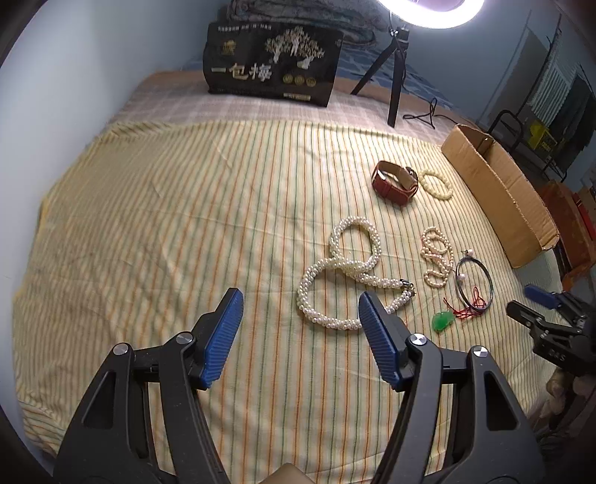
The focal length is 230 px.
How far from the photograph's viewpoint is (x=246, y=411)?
127 mm

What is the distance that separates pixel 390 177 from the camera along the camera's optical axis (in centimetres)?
27.8

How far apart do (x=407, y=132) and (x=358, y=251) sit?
0.963ft

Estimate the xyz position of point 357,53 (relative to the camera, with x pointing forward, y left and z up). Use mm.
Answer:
(797, -273, 851)

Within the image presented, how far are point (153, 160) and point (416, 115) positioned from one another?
0.516 m

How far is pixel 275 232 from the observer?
0.207 m

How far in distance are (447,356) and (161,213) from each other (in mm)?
244

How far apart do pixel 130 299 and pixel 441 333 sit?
284mm

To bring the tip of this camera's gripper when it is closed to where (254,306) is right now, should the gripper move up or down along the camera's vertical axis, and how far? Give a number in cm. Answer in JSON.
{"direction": "down", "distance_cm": 2.0}

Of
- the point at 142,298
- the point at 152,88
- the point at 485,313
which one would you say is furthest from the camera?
the point at 152,88

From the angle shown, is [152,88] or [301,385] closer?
[301,385]

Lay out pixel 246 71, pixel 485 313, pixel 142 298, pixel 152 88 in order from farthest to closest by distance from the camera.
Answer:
pixel 152 88 → pixel 246 71 → pixel 485 313 → pixel 142 298

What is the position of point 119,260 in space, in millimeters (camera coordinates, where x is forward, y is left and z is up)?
(165, 167, -24)

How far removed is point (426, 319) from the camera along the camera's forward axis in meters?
0.181

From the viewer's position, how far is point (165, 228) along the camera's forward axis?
0.190m

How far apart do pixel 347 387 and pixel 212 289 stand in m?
0.132

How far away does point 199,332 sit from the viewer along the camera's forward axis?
0.076m

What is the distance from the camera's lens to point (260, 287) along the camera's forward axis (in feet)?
0.587

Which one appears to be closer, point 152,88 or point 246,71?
point 246,71

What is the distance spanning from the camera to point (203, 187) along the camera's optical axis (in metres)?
0.221

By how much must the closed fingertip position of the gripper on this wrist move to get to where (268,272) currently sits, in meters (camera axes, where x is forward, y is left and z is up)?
(0.056, 0.025, 0.004)

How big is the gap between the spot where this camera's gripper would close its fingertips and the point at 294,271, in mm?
60

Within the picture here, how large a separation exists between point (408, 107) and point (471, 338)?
1.638 feet

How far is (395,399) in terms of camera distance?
14.1 centimetres

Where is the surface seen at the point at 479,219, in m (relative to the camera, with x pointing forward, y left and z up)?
(0.263, -0.269, 0.024)

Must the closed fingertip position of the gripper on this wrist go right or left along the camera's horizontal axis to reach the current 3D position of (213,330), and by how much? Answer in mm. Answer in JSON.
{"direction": "left", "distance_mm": 32}

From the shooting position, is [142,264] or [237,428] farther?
[142,264]
